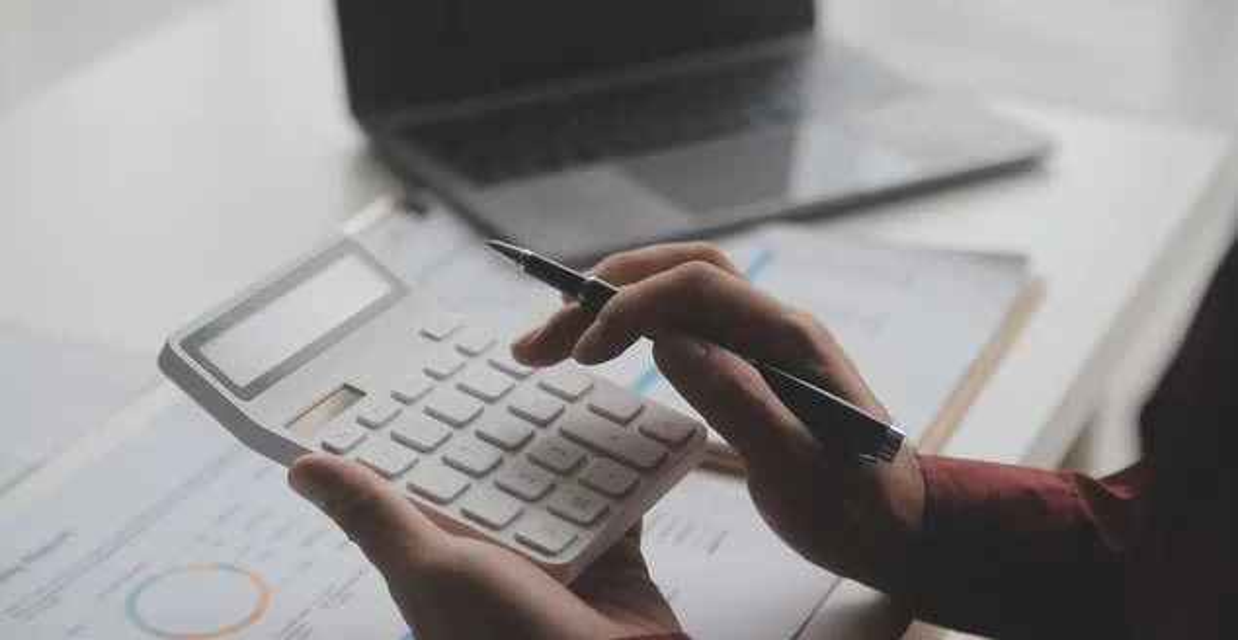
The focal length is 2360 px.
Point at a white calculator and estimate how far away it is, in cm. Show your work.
Position in the image: (432, 408)
Edges: (198, 319), (662, 494)
Size in pixels = sqrt((662 - 198)**2 + (494 - 319)**2) = 496 px
Real size ~ 16.2 cm
Depth = focal length * real size / size in pixels = 2360 * 16.2 / 496 = 77.1 cm
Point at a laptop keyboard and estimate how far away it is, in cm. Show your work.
Position in the image: (653, 116)
Edges: (418, 143), (895, 77)
Size in pixels = sqrt((895 - 418)**2 + (143 - 77)**2) = 482 px
Real size ~ 22.1 cm
Depth = focal length * real size / size in pixels = 2360 * 22.1 / 482 = 108.2 cm
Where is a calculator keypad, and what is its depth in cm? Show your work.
Position in the image: (512, 440)
Edges: (340, 416), (664, 471)
Size in pixels = sqrt((664 - 340)**2 + (471 - 416)**2) = 329 px
Real size ~ 10.6 cm
Depth = focal length * real size / size in pixels = 2360 * 10.6 / 329 = 76.0 cm
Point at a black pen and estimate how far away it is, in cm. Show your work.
Position in the image: (784, 385)
Edges: (487, 240), (897, 451)
Size in pixels = sqrt((897 - 487)**2 + (451 - 240)**2) = 461 px
Real size ~ 14.9 cm
Depth = focal length * real size / size in pixels = 2360 * 14.9 / 461 = 76.3 cm
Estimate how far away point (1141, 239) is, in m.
0.993
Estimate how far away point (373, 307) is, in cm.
81.3
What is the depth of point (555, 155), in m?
1.049
